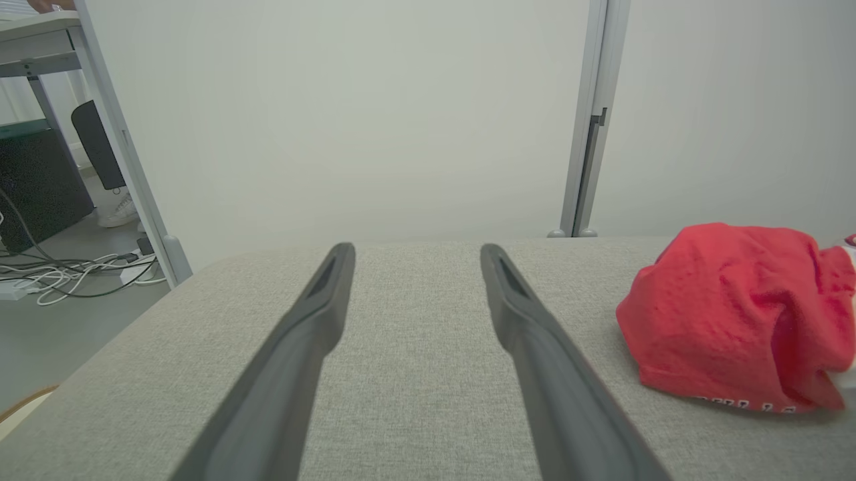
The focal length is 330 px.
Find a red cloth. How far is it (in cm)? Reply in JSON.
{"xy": [735, 311], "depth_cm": 19.1}
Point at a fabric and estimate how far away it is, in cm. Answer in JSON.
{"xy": [414, 421], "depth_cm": 21.5}
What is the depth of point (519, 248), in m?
0.429
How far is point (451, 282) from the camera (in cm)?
35.8
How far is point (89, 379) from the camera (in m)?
0.266
